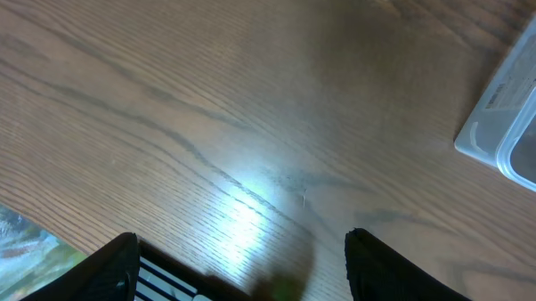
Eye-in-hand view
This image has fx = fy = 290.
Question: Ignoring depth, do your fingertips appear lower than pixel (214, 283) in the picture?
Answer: No

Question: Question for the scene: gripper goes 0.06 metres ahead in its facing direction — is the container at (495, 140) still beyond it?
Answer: Yes

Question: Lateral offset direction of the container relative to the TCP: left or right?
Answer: Right

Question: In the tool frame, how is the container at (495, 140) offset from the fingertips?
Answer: Right 0.196 metres, down 0.029 metres, forward 0.138 metres

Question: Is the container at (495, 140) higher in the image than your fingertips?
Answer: Yes

